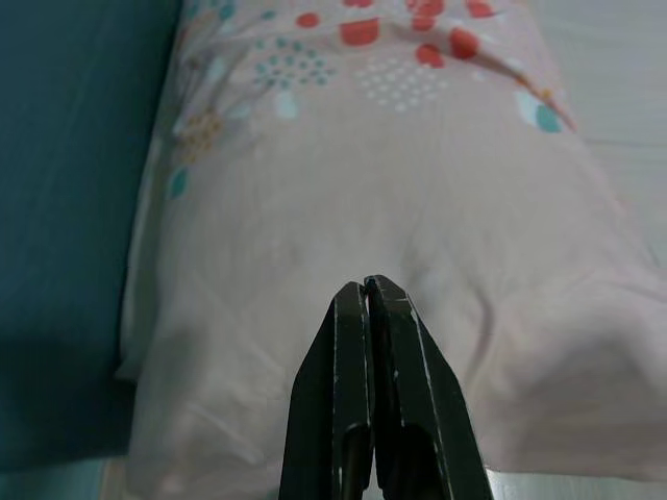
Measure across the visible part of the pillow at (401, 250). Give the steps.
Physical size ≈ 33.3 cm
Edges: (159, 250), (646, 250)
Apparent size = 646 - 159 = 487 px
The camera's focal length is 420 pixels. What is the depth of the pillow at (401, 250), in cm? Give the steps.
Distance = focal length × physical size / apparent size = 420 × 33.3 / 487 = 28.7 cm
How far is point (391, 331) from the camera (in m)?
0.08
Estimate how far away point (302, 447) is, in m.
0.06
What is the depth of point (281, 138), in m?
0.29
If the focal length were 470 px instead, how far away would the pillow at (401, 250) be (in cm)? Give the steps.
Distance = focal length × physical size / apparent size = 470 × 33.3 / 487 = 32.1 cm
